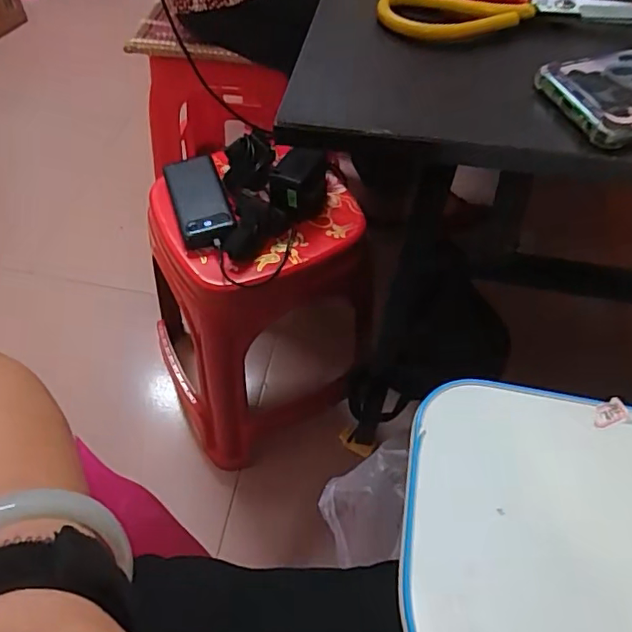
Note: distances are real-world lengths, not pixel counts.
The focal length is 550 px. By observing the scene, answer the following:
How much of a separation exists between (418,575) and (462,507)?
0.044 meters

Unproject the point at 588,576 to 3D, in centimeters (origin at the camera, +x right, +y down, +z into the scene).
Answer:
(13.6, 13.2, 30.3)

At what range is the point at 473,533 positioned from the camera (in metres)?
0.307

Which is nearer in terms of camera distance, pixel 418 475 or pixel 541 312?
pixel 418 475

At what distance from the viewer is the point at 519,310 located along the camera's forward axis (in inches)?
24.66

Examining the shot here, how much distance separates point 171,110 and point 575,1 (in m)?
0.855

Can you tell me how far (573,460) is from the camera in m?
0.337

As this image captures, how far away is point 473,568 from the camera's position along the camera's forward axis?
0.977ft

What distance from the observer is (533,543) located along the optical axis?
308mm

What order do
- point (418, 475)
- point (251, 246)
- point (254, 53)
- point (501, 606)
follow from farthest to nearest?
point (254, 53)
point (251, 246)
point (418, 475)
point (501, 606)

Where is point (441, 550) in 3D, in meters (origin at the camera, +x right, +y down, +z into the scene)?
(0.063, 0.122, 0.300)

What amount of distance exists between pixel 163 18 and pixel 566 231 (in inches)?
30.76

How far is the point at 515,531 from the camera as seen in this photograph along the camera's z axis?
309 millimetres

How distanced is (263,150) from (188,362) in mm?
526

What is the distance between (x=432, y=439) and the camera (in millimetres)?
334

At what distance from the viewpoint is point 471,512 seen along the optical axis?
1.029 feet

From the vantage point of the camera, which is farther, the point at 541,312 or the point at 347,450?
the point at 347,450

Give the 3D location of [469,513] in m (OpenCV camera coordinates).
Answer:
(0.081, 0.106, 0.313)

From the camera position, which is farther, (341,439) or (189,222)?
(341,439)

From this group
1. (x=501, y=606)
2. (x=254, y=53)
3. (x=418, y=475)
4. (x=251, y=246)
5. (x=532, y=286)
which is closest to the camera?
(x=501, y=606)

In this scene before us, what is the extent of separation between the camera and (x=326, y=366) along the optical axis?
3.438 feet

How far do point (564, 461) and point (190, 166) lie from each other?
594 millimetres

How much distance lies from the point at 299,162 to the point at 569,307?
0.346 metres
